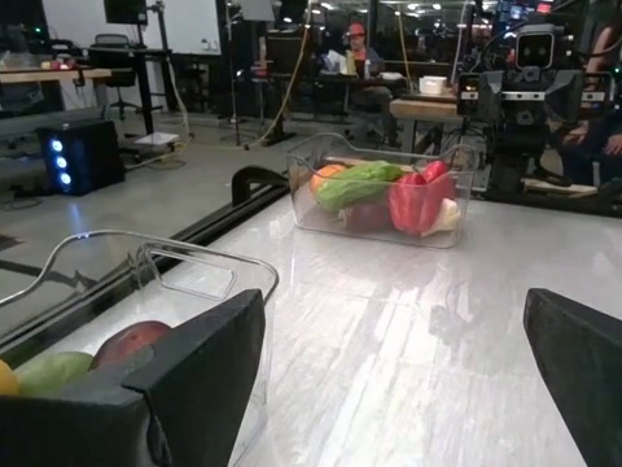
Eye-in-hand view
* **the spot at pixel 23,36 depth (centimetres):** 344
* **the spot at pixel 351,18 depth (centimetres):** 392
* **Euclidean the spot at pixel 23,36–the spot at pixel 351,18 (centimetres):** 265
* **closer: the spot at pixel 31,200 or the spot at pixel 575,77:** spot at pixel 575,77
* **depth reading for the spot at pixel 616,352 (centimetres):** 7
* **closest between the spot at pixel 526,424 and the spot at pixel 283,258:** spot at pixel 526,424
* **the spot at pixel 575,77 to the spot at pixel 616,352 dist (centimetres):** 51
